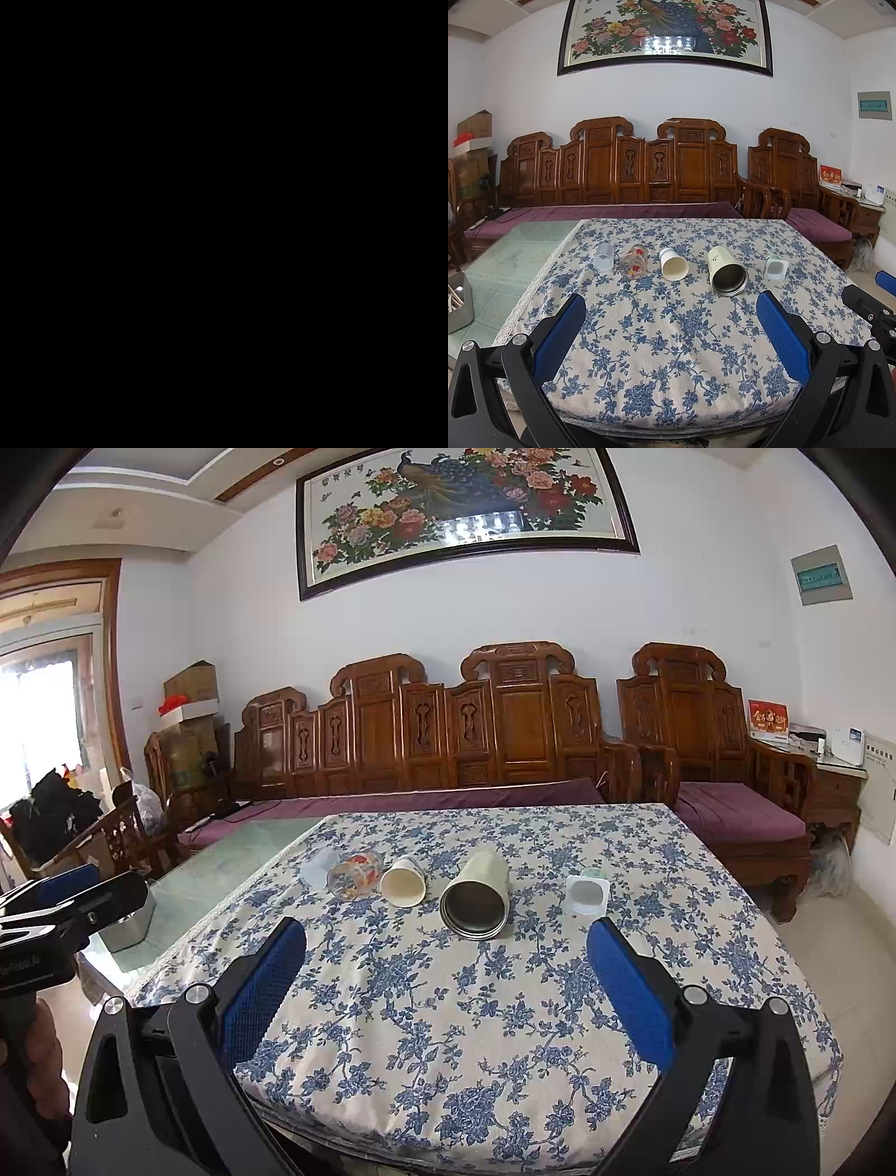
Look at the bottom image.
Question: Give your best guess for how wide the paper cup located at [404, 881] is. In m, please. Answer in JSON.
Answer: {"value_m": 0.079}

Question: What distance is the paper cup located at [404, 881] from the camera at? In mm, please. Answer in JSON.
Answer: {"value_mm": 543}

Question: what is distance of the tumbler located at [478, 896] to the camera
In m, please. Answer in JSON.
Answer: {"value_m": 0.464}

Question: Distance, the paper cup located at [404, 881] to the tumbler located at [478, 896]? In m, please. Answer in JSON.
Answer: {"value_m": 0.136}

